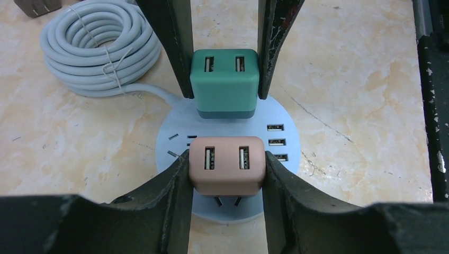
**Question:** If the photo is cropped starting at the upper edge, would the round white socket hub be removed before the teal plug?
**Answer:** No.

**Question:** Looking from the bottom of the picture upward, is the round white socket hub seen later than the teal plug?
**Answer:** No.

